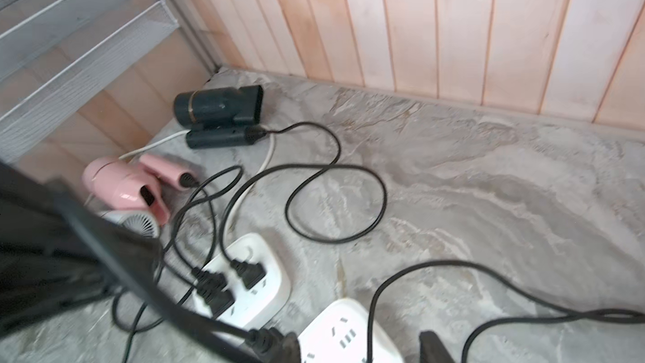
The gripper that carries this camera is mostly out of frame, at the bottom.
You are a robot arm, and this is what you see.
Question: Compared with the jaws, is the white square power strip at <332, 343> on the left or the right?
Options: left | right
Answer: left

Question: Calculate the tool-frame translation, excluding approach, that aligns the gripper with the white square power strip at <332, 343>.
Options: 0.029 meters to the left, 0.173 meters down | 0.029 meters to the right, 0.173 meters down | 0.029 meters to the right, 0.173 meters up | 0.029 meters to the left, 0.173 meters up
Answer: 0.029 meters to the left, 0.173 meters down

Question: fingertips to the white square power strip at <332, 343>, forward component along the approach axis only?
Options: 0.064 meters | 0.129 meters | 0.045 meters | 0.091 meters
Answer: 0.129 meters

